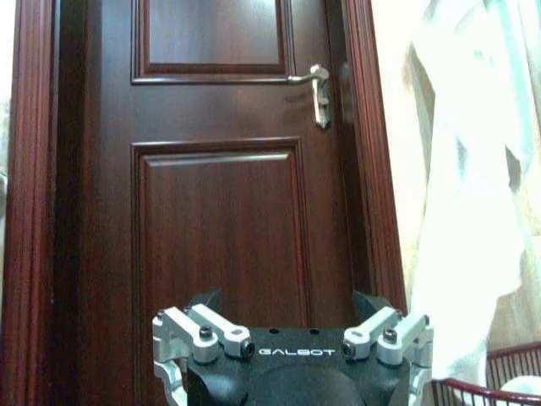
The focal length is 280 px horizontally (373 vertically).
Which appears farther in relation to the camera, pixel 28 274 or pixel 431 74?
pixel 431 74

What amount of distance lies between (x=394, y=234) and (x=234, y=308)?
1.376ft

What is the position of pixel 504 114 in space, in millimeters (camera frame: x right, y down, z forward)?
(664, -199, 789)

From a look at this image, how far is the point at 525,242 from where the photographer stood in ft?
2.457

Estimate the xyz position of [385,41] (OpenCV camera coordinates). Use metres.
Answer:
(0.308, -0.344, 0.759)

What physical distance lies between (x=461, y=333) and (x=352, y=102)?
0.517 m

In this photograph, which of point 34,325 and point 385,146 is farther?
point 385,146

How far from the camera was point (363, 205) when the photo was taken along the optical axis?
68.9 centimetres

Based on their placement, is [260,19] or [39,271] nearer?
[39,271]

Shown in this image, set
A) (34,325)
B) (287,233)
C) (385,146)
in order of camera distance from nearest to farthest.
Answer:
(34,325)
(385,146)
(287,233)

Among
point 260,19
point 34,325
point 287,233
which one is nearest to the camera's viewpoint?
point 34,325

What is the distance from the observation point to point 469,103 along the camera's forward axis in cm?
77.7

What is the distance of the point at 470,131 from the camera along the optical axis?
76.6cm

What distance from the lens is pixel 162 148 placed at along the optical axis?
72.3cm

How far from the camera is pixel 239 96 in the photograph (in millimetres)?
775

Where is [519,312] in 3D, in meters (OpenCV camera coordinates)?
(0.642, 0.208, 0.716)

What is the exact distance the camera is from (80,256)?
2.126ft

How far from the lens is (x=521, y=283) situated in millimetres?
730

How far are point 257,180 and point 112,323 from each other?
0.442m

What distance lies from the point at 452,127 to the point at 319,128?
36.5 cm

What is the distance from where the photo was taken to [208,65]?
773 mm

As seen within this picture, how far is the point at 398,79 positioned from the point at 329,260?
0.418 m

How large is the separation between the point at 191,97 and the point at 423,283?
70.8cm
